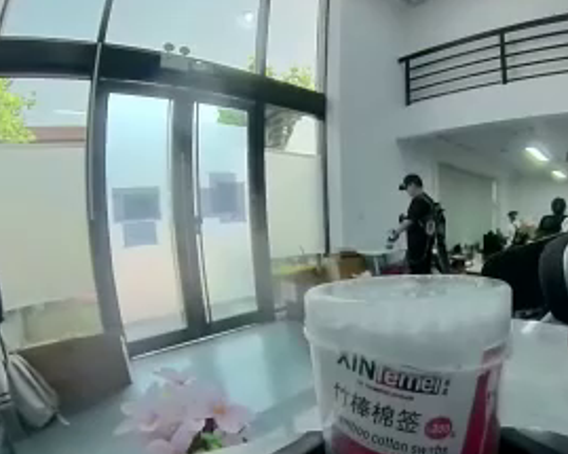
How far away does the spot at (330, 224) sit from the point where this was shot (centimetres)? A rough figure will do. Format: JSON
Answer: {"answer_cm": 400}
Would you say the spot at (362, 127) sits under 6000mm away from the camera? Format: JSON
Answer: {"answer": true}
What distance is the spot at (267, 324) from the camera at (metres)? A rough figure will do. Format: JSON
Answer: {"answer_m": 3.43}
